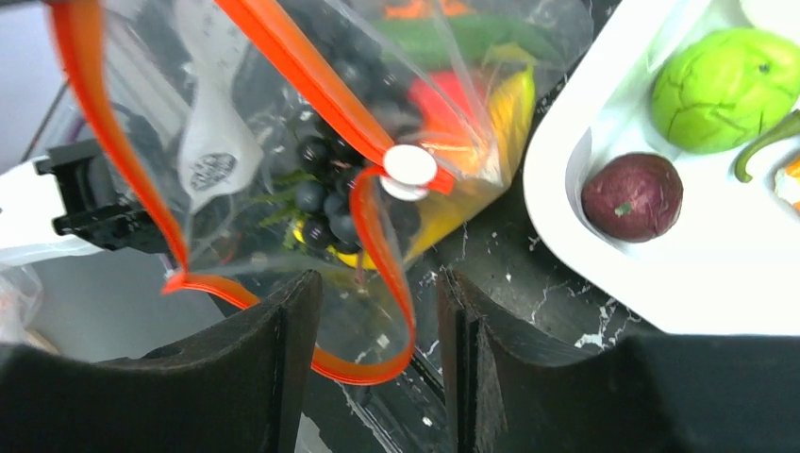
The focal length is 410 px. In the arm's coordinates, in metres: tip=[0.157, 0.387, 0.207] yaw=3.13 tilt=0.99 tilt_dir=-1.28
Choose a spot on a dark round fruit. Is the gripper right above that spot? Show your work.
Dark round fruit: at (309, 191)
Going straight down, the gripper lands at: (483, 262)
Offset right in the picture ≈ -0.046 m
Offset up in the picture ≈ 0.037 m
Picture right, in the arm's axes = (cos(yaw), sin(yaw)) = (cos(3.13), sin(3.13)) = (-1.000, 0.012)
Picture up, in the arm's axes = (-sin(yaw), cos(yaw)) = (-0.012, -1.000)
Move = offset right × picture right + offset up × picture up = -0.046 × (-1.000, 0.012) + 0.037 × (-0.012, -1.000) = (0.046, -0.038) m
New position = tip + move = (0.157, 0.387) + (0.046, -0.038) = (0.203, 0.349) m
Length of the move = √(0.046² + (-0.038)²) = 0.060 m
Lined up (within 0.02 m)? 0.060 ≥ 0.02, so no
